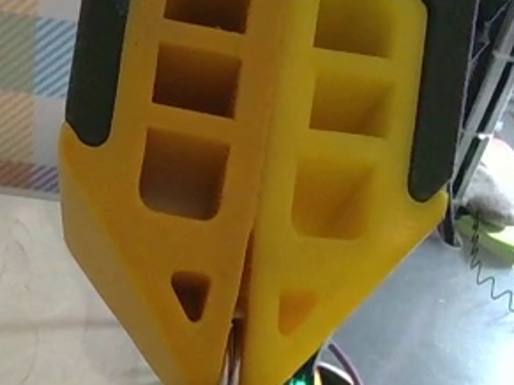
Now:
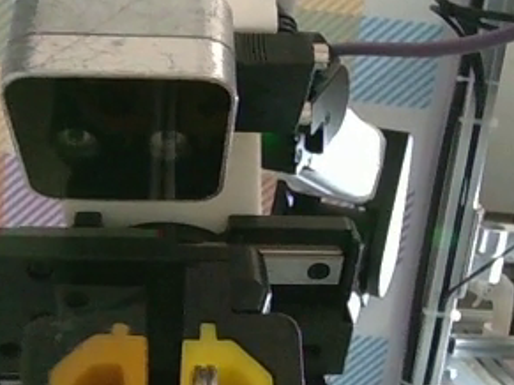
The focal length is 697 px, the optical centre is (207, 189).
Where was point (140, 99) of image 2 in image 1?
moved
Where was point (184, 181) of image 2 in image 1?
moved
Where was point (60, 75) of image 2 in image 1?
moved
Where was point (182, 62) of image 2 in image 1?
out of view
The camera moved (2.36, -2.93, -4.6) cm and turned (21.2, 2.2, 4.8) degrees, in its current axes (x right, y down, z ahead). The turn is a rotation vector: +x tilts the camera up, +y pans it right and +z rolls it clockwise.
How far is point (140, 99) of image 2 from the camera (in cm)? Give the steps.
Match in image 1: it moved, so can't triangulate
Depth ≈ 12.5 cm
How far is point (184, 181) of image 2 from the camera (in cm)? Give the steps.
Match in image 1: it moved, so can't triangulate
Depth ≈ 14.7 cm
